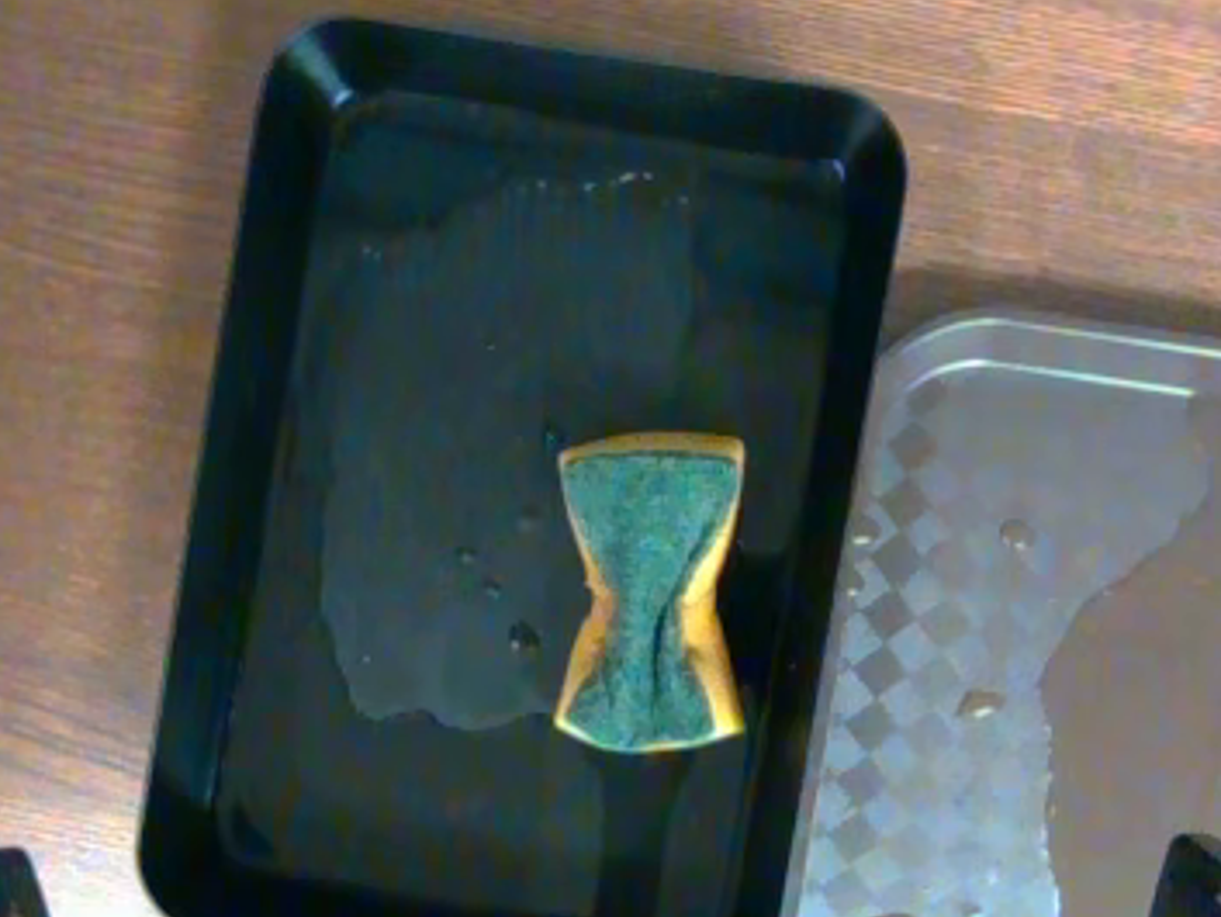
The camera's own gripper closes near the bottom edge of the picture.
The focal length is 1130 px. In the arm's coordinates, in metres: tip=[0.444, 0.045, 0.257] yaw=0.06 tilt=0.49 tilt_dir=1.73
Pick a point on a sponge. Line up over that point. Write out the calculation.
Sponge: pixel (648, 589)
Spot straight below the gripper: (644, 647)
Offset right in the image ≈ 0.001 m
Offset up in the image ≈ 0.017 m
Image right, in the arm's axes = (cos(yaw), sin(yaw)) = (cos(0.06), sin(0.06)) = (0.998, 0.060)
Image up, in the arm's axes = (-sin(yaw), cos(yaw)) = (-0.060, 0.998)
Move = offset right × image right + offset up × image up = 0.001 × (0.998, 0.060) + 0.017 × (-0.060, 0.998) = (0.000, 0.017) m
Target = tip + move = (0.444, 0.045) + (0.000, 0.017) = (0.444, 0.062) m
Length of the move = √(0.000² + 0.017²) = 0.017 m
Already lined up (within 0.02 m)? 0.017 < 0.02, so yes
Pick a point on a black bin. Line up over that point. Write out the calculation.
Black bin: pixel (243, 579)
Spot straight below the gripper: (644, 647)
Offset right in the image ≈ -0.128 m
Offset up in the image ≈ 0.017 m
Image right, in the arm's axes = (cos(yaw), sin(yaw)) = (cos(0.06), sin(0.06)) = (0.998, 0.060)
Image up, in the arm's axes = (-sin(yaw), cos(yaw)) = (-0.060, 0.998)
Move = offset right × image right + offset up × image up = -0.128 × (0.998, 0.060) + 0.017 × (-0.060, 0.998) = (-0.129, 0.009) m
Target = tip + move = (0.444, 0.045) + (-0.129, 0.009) = (0.315, 0.054) m
Length of the move = √((-0.129)² + 0.009²) = 0.129 m
Already lined up (within 0.02 m)? 0.129 ≥ 0.02, so no
